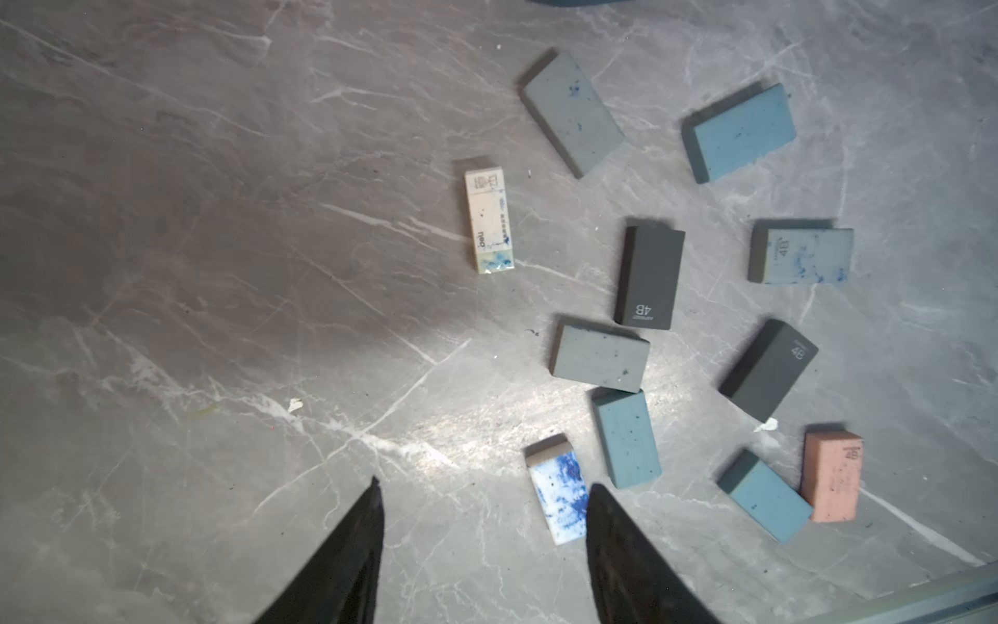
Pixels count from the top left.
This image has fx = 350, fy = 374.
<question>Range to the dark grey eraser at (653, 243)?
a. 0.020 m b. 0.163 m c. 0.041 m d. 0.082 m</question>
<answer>b</answer>
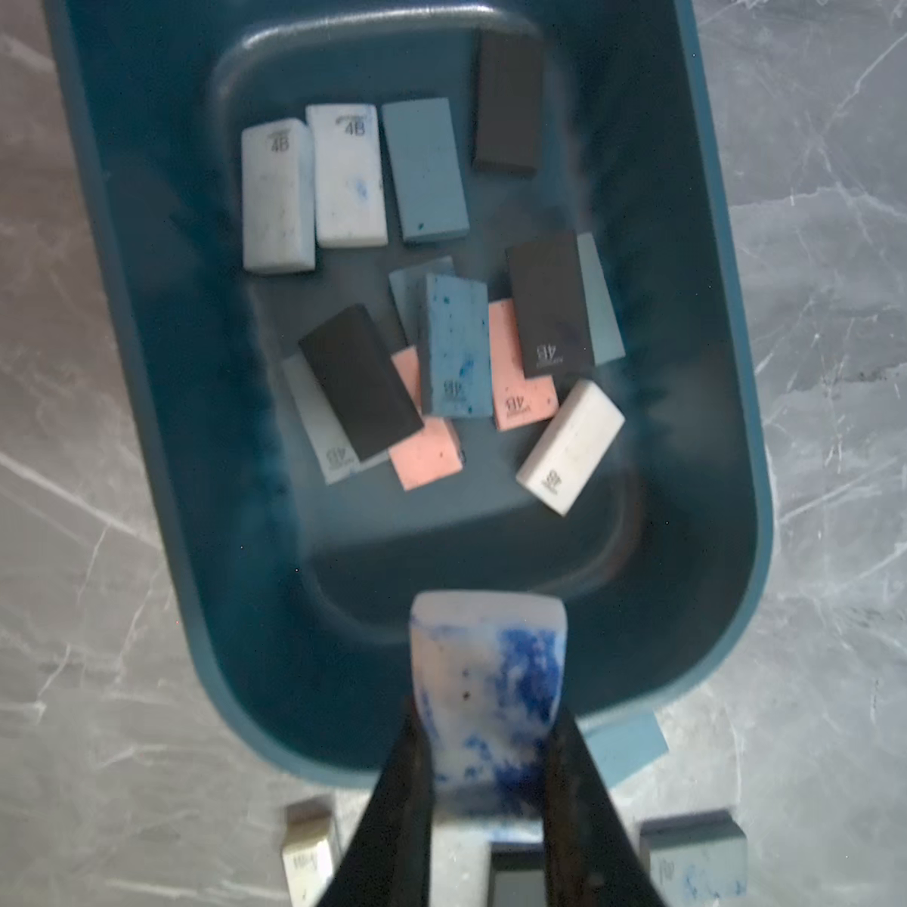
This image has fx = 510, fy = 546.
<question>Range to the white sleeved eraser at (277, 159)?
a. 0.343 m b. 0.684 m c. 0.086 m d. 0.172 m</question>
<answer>d</answer>
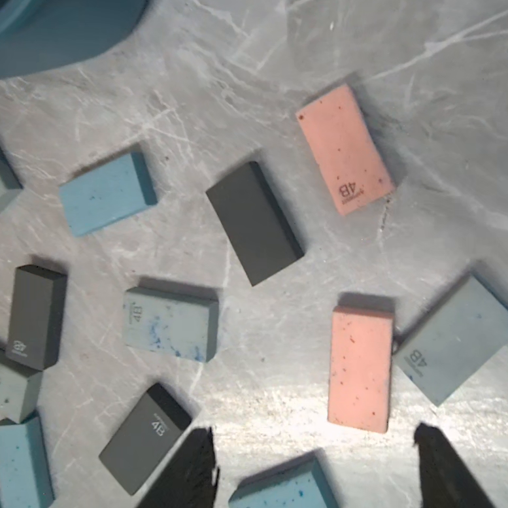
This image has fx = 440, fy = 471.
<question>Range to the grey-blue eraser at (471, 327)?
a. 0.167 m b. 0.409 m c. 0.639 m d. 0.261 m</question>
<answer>a</answer>
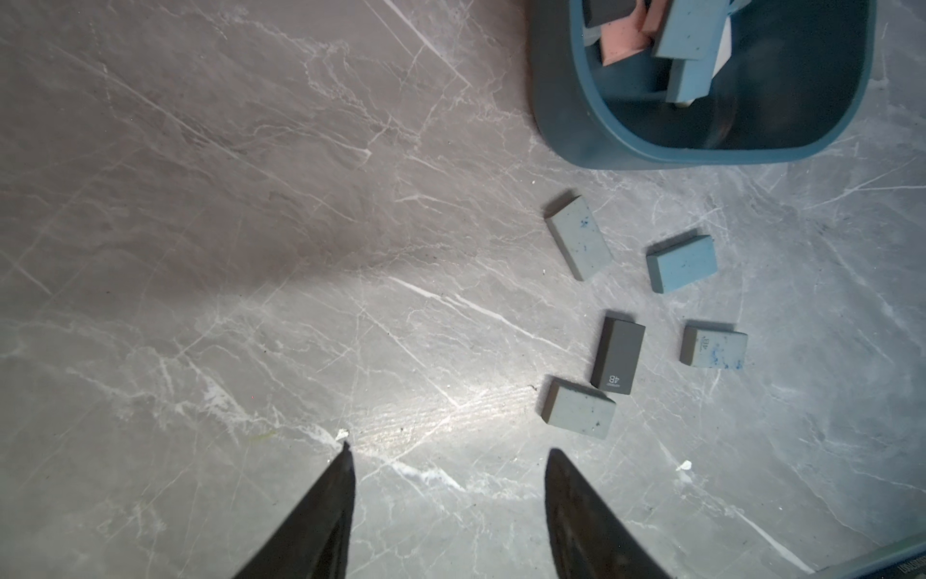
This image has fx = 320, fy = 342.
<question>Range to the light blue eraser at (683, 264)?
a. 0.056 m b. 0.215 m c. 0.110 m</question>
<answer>b</answer>
